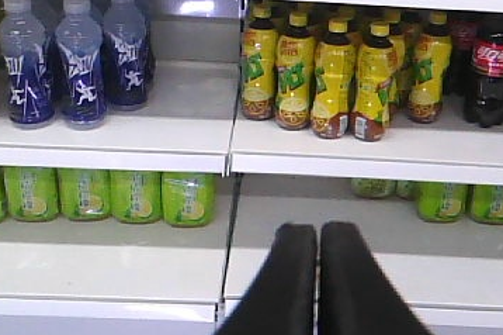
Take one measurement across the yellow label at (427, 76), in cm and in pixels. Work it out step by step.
True span ≈ 12.9 cm
Endpoints: (422, 105), (435, 37)
Span in the image = √((435 − 422)² + (105 − 37)²) = 69 px
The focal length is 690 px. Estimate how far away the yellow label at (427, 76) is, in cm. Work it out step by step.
Depth = focal length × true span / span in the image = 690 × 12.9 / 69 = 129.0 cm
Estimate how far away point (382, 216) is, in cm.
143.9
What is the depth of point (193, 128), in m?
1.21
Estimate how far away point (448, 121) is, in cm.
128.7
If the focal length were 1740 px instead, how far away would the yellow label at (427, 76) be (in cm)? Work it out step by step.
Depth = focal length × true span / span in the image = 1740 × 12.9 / 69 = 325.3 cm
